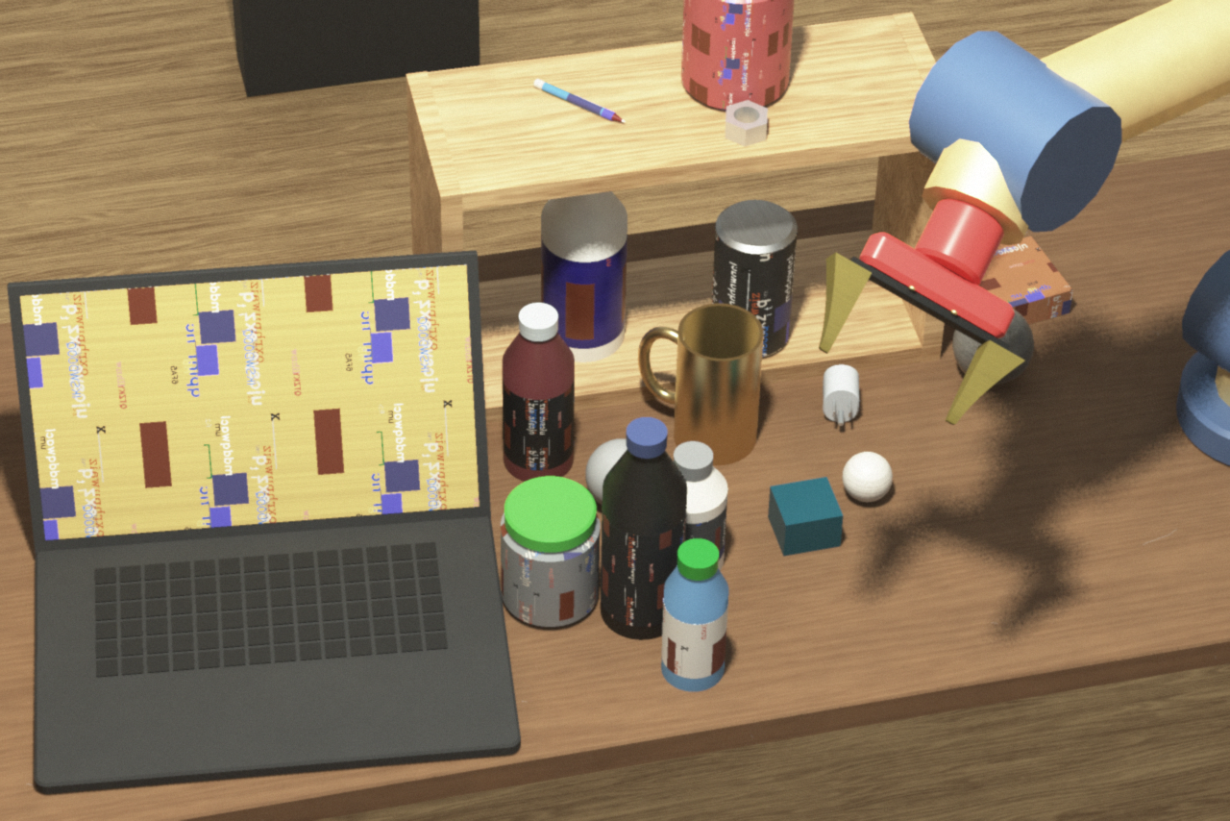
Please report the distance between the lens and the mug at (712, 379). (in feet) 8.4ft
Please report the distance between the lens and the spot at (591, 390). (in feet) 8.7ft
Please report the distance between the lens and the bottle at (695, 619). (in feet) 7.8ft
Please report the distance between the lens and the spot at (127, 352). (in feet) 8.1ft
